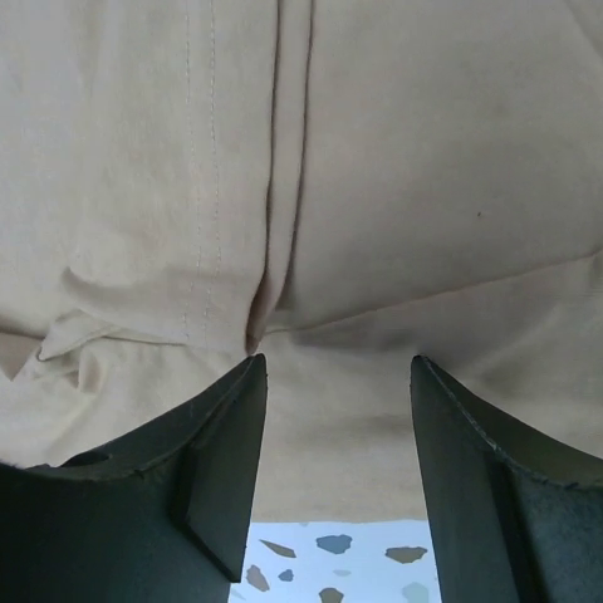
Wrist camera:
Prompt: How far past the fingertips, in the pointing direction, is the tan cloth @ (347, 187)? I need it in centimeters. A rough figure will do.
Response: about 4 cm

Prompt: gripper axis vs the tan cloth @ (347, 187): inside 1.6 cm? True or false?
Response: false

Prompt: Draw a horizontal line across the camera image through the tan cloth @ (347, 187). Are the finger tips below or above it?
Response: below

